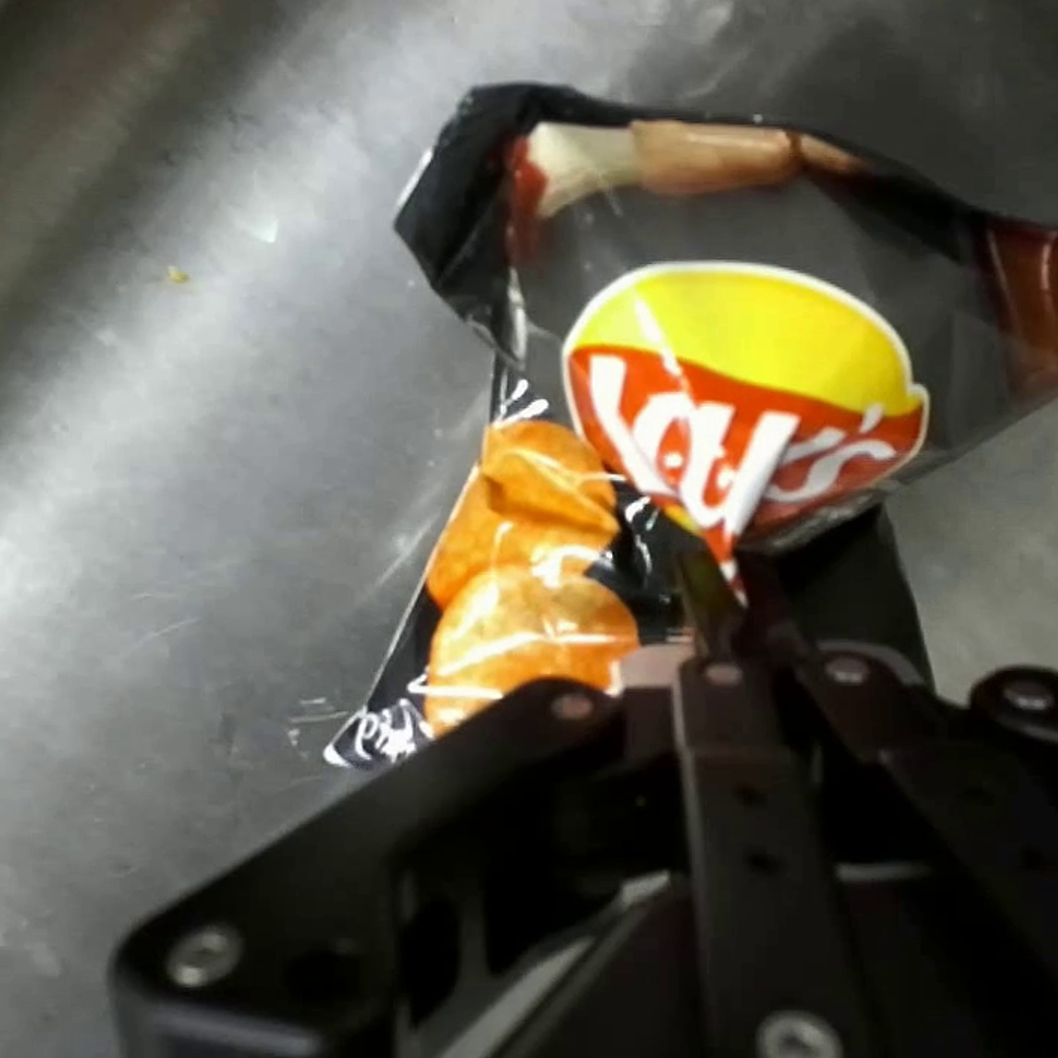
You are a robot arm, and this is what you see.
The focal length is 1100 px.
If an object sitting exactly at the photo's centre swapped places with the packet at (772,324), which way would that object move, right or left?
right
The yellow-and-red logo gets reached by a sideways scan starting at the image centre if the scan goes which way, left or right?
right
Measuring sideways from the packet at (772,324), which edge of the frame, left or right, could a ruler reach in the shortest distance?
right
